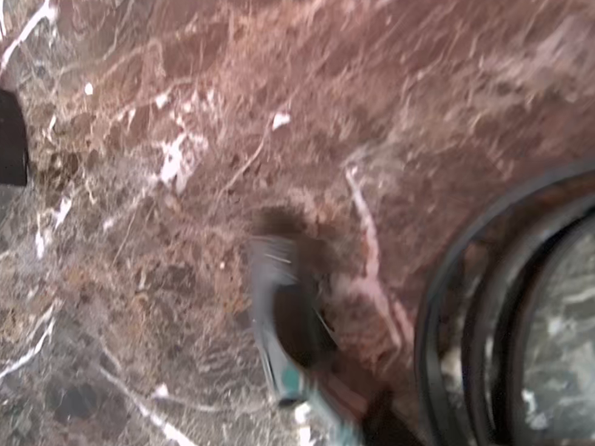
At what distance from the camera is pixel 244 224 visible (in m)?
0.194

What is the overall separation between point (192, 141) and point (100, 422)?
6.17 inches

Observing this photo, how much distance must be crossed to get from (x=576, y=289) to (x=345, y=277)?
0.080 m

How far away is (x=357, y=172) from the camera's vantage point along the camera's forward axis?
0.173 metres

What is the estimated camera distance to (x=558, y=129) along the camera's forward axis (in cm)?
14.5

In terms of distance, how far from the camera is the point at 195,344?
0.201 m

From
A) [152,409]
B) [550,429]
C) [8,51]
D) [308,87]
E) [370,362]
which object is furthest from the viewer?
[8,51]

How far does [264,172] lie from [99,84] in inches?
5.06

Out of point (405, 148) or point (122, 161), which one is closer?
point (405, 148)

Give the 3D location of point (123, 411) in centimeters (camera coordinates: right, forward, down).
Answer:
(-9.6, 21.7, 9.7)

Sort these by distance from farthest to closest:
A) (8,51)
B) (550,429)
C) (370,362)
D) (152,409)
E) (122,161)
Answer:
(8,51)
(122,161)
(152,409)
(370,362)
(550,429)

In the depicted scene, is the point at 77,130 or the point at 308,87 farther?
the point at 77,130

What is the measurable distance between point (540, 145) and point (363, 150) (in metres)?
0.063

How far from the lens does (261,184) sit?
192 millimetres

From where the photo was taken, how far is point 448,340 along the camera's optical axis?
153 millimetres

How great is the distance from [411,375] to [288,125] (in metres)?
0.112

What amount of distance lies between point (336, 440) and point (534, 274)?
97 millimetres

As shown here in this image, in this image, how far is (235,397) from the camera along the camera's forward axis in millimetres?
189

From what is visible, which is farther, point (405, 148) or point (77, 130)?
point (77, 130)

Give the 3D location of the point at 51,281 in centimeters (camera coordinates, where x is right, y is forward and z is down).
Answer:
(-15.5, 25.1, 3.5)

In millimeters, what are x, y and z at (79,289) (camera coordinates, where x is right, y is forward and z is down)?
(-131, 239, 38)

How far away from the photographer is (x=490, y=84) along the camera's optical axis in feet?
0.509

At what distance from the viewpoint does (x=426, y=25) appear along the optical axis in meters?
0.167
